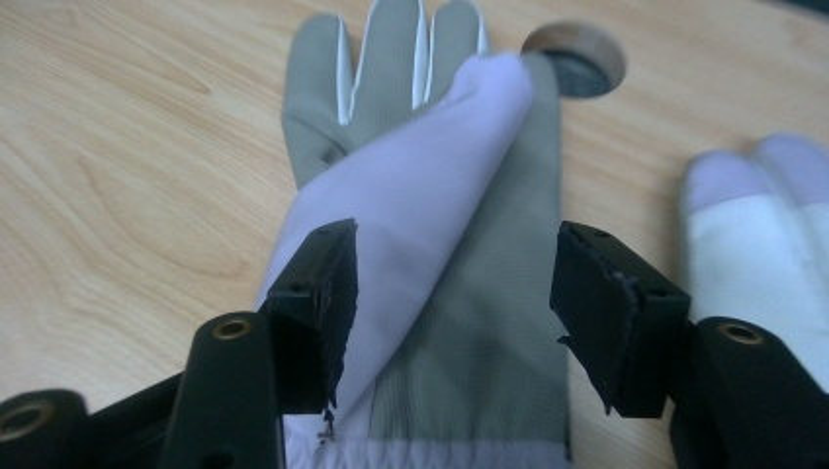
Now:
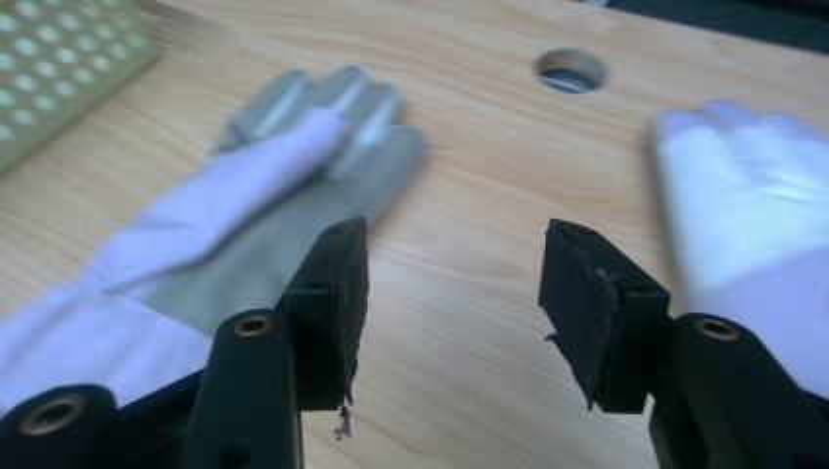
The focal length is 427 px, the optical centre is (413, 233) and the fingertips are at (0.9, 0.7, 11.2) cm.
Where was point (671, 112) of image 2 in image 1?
[711, 154]
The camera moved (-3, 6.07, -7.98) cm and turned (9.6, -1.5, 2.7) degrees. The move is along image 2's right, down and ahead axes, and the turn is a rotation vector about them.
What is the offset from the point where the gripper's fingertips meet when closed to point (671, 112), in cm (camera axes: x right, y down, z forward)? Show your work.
Same point in image 1: (711, 154)
Lens distortion: small
With the camera's turn undone = (711, 154) rotated by (-9.6, 1.5, -2.7) degrees = (719, 212)
Disparity in y = 212 - 112 = 100 px
Pixels from centre = 212 - 233 = -21 px
Depth = (focal length × move down - pixels from centre × move ahead) / disparity = (427 × 6.07 - (-21) × (-7.98)) / 100 = (2591.89 - 167.58) / 100 = 2424.31 / 100 = 24.2 cm
Right of the camera ≈ 14.8 cm
Down from the camera ≈ -7.0 cm
Offset = (right, down, depth) - fingertips = (14.8, -7.0, 24.2) - (0.9, 0.7, 11.2) = (13.9, -7.7, 13.0) cm
Is that point where the fingertips would close? no
